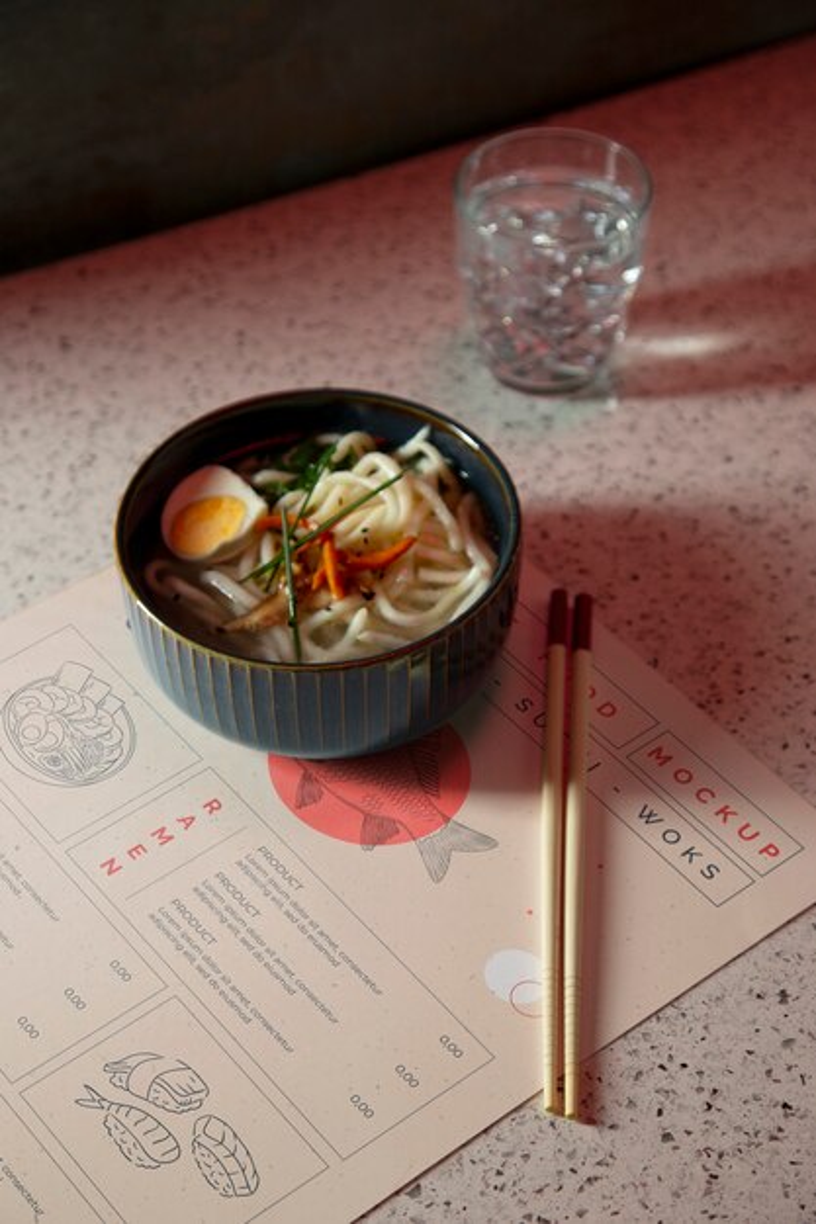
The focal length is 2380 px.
Measure longest side of the drinking glass. [mm] Roughly is fine. Format: JSON

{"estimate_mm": 103}

Could you tell me the width of the dark blue bowl at (319,687)? [mm] Roughly is fine. Format: JSON

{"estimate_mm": 125}

What's the physical length of the bowl rim? [mm] Roughly is fine. Format: JSON

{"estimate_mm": 135}

Tell me the width of the drinking glass in the real world. [mm] Roughly is fine. Format: JSON

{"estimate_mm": 71}

Does a 50 mm opening suffice to grasp the soft-boiled egg half across its width? Format: JSON

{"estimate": true}

Give me the range from the camera to the bowl rim. [mm] Roughly is fine. Format: JSON

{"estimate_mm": 825}

